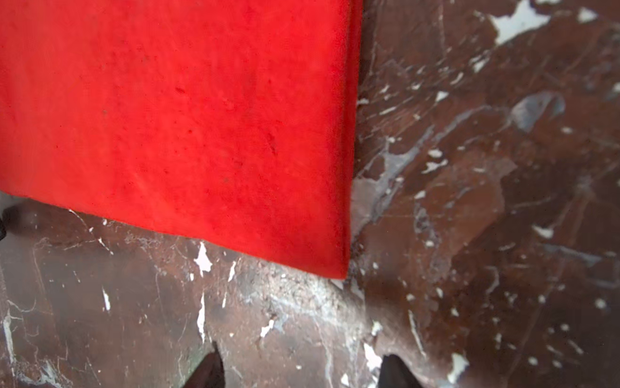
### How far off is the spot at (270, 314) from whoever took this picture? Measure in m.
0.136

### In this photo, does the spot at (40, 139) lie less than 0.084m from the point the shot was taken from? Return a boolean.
False

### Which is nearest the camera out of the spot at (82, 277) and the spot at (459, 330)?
spot at (459, 330)

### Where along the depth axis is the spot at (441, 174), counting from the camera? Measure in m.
0.101

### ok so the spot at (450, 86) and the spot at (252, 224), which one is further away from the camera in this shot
spot at (252, 224)

